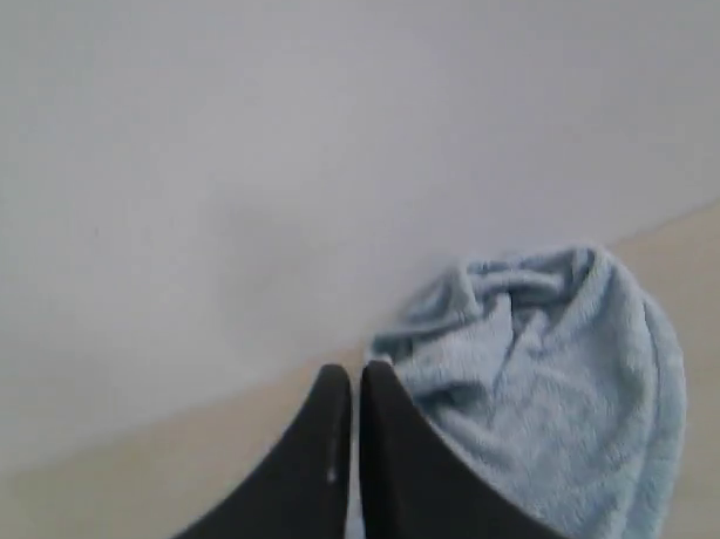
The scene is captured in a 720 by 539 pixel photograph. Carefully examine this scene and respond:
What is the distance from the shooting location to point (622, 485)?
0.401m

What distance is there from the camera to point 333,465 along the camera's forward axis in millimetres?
81

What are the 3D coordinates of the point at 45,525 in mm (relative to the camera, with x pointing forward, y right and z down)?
(731, -391, 318)

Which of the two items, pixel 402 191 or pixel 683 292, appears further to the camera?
pixel 402 191

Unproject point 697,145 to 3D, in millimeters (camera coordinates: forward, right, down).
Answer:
(594, 343, -126)

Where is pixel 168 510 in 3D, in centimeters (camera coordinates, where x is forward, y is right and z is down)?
(67.1, -21.8, 27.4)

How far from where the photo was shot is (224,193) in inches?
26.11

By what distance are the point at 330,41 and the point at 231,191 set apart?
20.2 centimetres

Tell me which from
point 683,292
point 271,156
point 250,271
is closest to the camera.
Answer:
point 683,292

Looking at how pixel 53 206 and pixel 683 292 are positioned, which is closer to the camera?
pixel 683 292

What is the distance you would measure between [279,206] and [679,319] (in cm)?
41.8

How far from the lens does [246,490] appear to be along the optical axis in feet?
0.242

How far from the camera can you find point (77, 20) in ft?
1.827

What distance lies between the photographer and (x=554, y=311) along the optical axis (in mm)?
613

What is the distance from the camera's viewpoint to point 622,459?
417 millimetres

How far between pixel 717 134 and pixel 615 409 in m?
0.320

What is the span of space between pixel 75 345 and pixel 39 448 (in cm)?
19.8

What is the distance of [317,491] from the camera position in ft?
0.238

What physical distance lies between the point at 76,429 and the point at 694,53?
0.880 meters

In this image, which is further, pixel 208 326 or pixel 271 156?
pixel 208 326

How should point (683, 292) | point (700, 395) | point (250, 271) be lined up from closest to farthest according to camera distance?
point (700, 395)
point (683, 292)
point (250, 271)

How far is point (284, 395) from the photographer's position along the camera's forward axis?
0.775 meters

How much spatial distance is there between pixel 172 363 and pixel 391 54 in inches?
19.63
